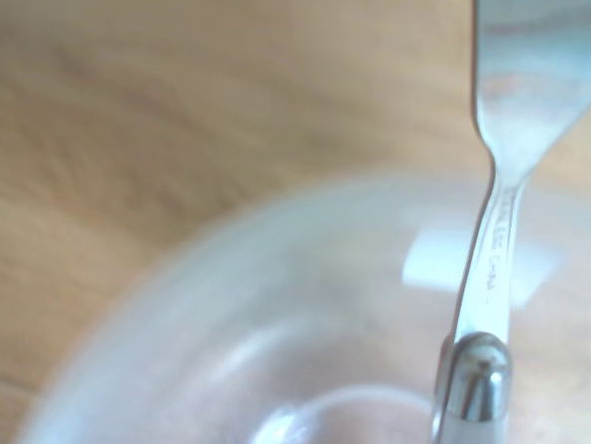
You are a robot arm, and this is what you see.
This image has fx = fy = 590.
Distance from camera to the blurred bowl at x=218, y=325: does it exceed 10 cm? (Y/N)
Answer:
Y
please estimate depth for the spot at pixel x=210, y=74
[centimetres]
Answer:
21.2 cm
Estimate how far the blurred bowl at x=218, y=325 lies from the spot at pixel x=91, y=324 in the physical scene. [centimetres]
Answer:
4.1 cm
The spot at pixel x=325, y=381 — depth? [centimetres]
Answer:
19.8 cm
